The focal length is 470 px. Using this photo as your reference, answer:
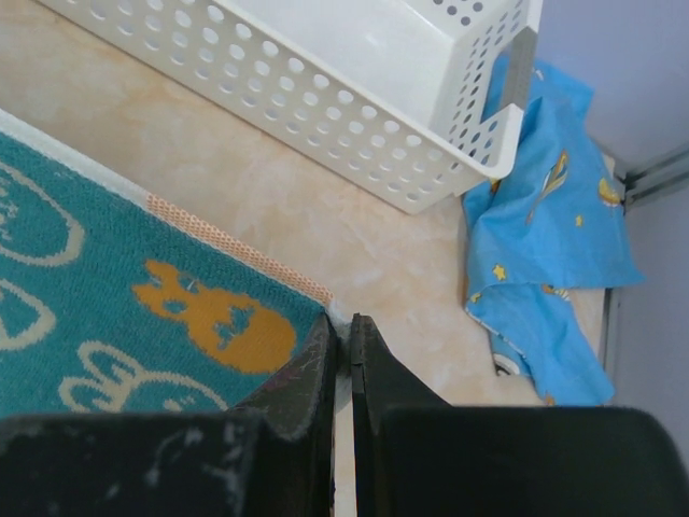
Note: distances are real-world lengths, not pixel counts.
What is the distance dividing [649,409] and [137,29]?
47.8cm

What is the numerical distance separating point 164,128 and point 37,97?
63 millimetres

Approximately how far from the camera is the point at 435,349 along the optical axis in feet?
1.007

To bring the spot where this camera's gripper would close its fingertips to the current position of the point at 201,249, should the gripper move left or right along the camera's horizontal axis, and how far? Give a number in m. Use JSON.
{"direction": "left", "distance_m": 0.044}

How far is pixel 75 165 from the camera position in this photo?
0.131m

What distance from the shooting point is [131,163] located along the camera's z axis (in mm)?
261

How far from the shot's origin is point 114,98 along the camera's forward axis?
268mm

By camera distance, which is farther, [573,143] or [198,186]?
[573,143]

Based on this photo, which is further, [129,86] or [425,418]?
[129,86]

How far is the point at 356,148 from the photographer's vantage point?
28.1 cm

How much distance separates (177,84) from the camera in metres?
0.287

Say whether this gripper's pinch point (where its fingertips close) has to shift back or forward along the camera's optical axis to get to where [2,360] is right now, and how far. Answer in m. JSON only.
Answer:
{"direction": "forward", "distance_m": 0.029}

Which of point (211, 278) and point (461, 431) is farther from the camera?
point (211, 278)

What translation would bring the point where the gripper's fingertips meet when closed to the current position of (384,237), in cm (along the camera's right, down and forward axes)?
(2.6, -3.6, 16.9)

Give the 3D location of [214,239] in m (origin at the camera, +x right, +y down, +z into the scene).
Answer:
(-0.037, -0.005, 0.136)

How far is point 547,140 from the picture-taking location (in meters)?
0.328

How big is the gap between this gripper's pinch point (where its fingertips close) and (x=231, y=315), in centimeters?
3.8

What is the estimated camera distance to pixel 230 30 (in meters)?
0.233

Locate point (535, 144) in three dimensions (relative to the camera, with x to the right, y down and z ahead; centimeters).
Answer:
(13.8, -8.2, 33.1)

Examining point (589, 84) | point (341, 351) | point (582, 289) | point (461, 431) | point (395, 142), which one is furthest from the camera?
point (589, 84)

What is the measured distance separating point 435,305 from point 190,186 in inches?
6.87

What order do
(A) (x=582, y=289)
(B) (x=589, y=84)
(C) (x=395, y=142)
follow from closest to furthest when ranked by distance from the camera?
(C) (x=395, y=142) → (A) (x=582, y=289) → (B) (x=589, y=84)

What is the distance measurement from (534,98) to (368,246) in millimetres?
164

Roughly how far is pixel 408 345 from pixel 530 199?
13.6 cm

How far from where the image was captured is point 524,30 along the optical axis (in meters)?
0.322

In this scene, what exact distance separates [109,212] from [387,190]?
7.87 inches

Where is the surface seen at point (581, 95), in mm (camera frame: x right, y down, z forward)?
(235, -162, 450)
